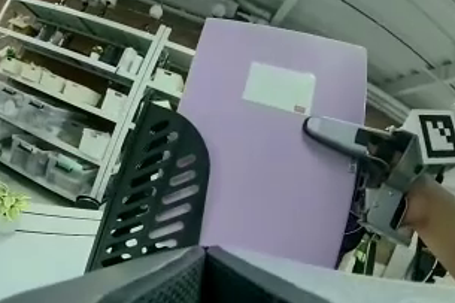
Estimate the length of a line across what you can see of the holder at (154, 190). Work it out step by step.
True size: about 12.1 cm
Edge pixels: (115, 183), (204, 211)
Apparent size = sqrt((204 - 115)^2 + (211 - 183)^2) = 93 px
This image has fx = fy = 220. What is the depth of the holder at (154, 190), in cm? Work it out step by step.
Distance from the camera = focal length * true size / apparent size = 220 * 12.1 / 93 = 28.6 cm
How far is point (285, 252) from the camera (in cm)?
25.1
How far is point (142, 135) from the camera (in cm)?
28.6
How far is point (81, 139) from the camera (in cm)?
201.0
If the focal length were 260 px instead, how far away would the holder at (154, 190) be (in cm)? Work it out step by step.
Distance from the camera = focal length * true size / apparent size = 260 * 12.1 / 93 = 33.8 cm
